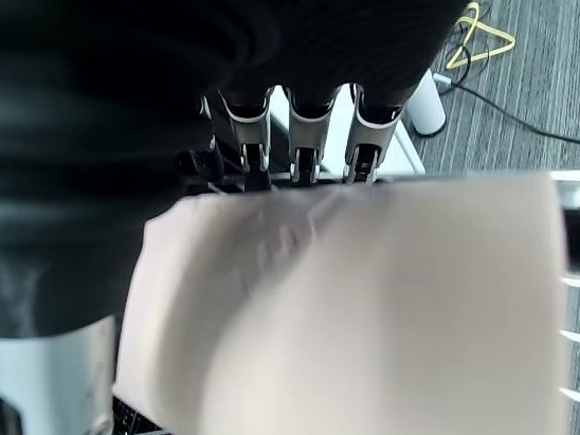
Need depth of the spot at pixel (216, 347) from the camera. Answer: approximately 3.8 in
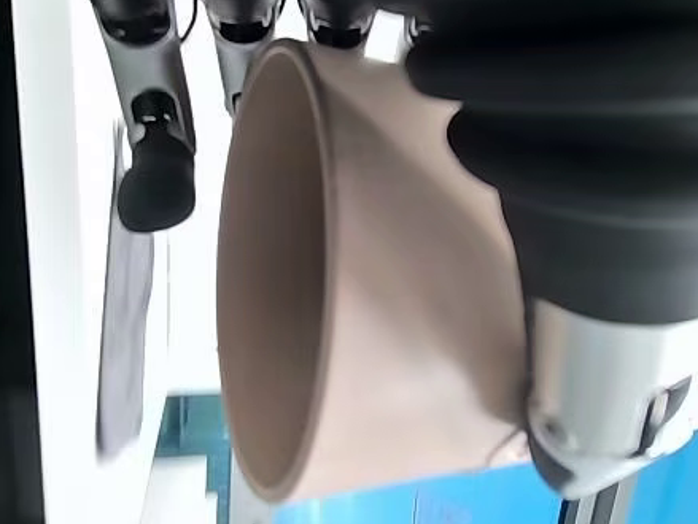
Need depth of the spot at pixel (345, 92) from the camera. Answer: approximately 3.6 in
